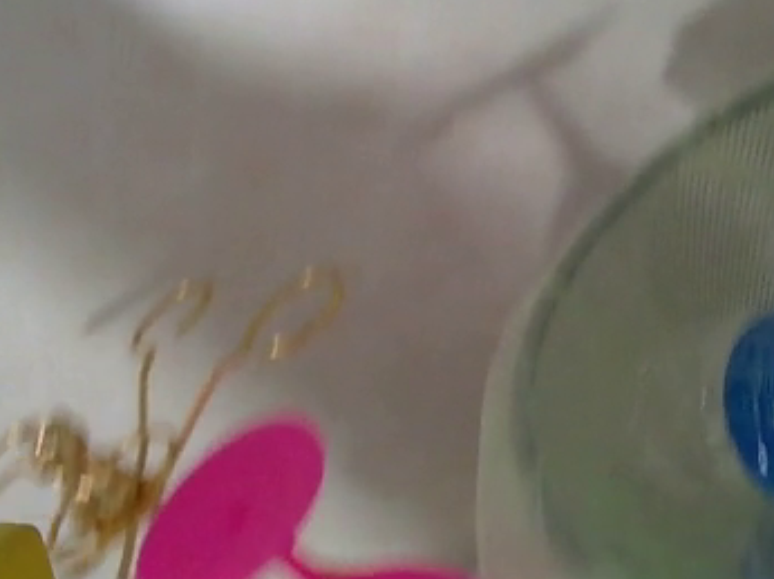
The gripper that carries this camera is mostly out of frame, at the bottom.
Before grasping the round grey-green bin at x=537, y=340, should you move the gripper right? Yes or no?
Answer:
yes
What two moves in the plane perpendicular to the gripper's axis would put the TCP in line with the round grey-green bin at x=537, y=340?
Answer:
right: 18 mm and down: 93 mm
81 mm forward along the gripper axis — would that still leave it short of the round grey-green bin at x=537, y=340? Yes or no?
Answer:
yes
